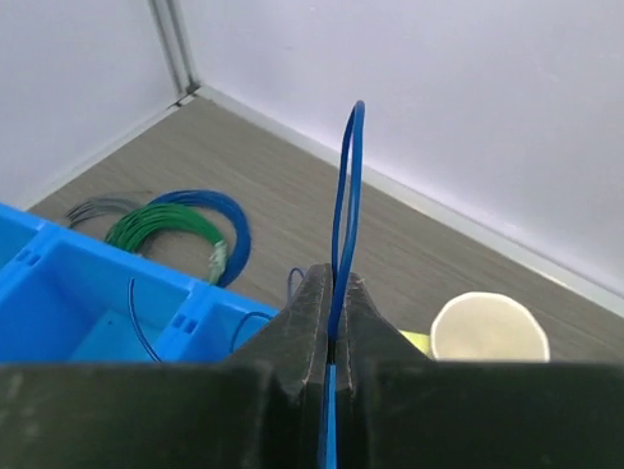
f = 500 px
Query: Report the depth value at point <121, 41>.
Result: 66.6 cm
Query: How far away does point <89, 188> sit from the point where this was shot?
Result: 61.9 cm
Query: Between point <489, 458> and point <209, 274>, which is further from where the shot was taken?
Result: Point <209, 274>
